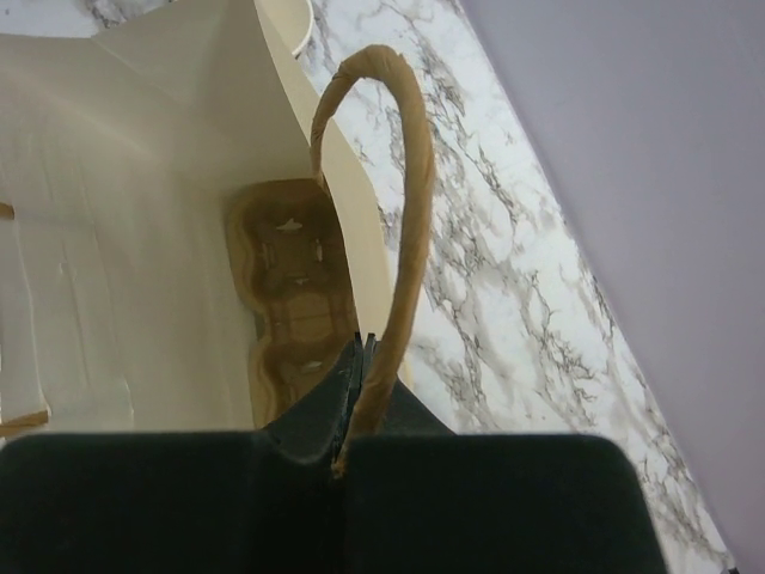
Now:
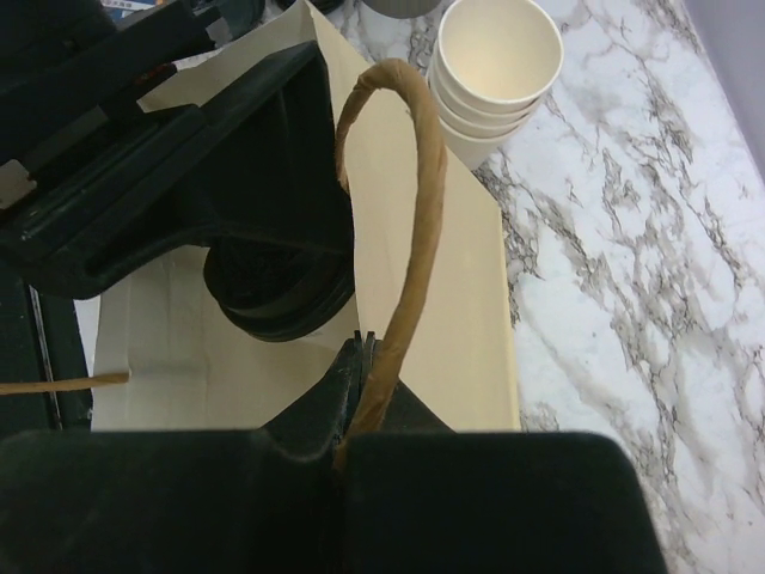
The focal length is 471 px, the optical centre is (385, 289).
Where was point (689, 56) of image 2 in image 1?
[450, 17]
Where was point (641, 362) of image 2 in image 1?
[444, 302]
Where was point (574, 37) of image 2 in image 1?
[345, 1]
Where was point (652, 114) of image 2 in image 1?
[425, 72]
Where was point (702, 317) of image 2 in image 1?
[489, 253]
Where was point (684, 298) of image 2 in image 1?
[472, 238]
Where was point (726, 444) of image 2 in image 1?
[519, 358]
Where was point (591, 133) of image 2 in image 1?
[372, 93]
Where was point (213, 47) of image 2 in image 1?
moved
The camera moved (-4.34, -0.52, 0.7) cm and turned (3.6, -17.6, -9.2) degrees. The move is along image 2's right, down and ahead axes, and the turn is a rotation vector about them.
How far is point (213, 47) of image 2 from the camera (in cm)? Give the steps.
In image 1: it moved, so can't triangulate
Estimated depth ~ 14.3 cm
